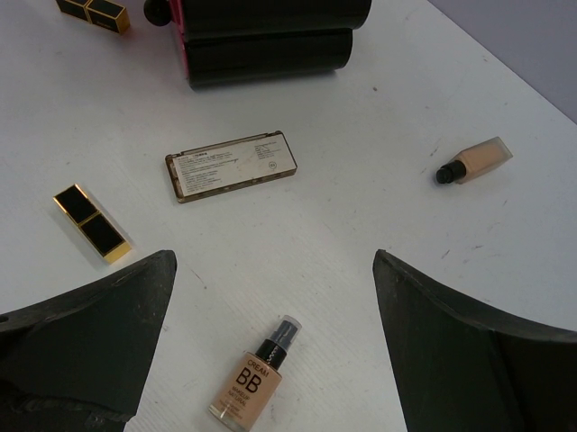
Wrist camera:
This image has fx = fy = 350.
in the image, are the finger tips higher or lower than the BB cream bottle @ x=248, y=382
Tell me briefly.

The finger tips are higher in the image.

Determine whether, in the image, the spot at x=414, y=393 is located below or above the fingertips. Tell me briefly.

The spot at x=414, y=393 appears below the fingertips in the image.

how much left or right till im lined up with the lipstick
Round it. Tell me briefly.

Maybe 17 centimeters to the left.

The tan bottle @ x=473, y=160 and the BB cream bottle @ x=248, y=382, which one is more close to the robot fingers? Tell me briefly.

closer: the BB cream bottle

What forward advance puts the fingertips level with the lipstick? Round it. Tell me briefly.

11 centimeters or so.

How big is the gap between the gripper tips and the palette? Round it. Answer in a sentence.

It's 23 centimeters.

